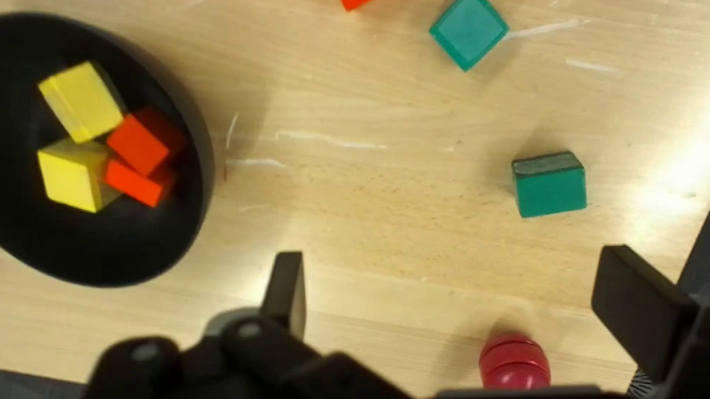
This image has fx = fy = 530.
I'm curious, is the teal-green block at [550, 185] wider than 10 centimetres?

nope

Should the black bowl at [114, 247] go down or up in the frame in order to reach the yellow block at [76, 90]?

up

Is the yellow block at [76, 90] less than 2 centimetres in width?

nope

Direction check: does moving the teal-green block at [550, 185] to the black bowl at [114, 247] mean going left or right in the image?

left

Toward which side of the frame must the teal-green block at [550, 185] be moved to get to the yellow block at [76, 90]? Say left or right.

left

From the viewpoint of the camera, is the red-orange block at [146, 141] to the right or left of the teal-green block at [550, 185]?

left

